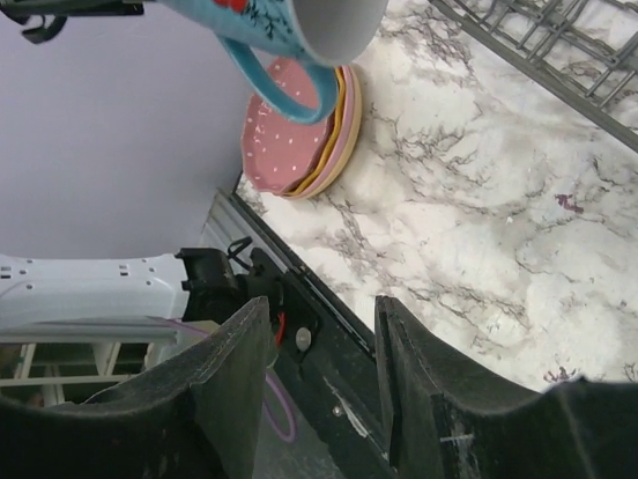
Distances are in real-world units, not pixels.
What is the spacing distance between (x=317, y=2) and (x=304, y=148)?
1.137ft

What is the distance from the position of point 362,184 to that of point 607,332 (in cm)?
30.8

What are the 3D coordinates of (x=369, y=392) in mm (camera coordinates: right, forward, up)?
(54, 483, -165)

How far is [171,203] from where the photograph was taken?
0.81m

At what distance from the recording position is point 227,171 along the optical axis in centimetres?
83.3

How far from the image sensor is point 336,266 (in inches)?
21.87

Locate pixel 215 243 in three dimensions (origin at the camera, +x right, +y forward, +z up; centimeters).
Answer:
(-18.4, 81.9, -0.7)

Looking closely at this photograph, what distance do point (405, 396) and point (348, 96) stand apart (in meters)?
0.47

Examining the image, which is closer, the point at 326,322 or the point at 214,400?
the point at 214,400

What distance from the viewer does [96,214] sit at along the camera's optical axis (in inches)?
29.77

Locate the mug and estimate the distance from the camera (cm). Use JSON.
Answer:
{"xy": [280, 1], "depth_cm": 15.9}

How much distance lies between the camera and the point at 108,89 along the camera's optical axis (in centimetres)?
67.7

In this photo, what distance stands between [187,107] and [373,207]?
396 mm

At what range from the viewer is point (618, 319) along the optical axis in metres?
0.31

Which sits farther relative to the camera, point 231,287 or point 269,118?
point 269,118

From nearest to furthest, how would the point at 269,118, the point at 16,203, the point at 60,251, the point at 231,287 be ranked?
the point at 231,287 < the point at 269,118 < the point at 16,203 < the point at 60,251

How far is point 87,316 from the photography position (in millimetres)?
485

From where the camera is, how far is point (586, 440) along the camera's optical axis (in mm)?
30
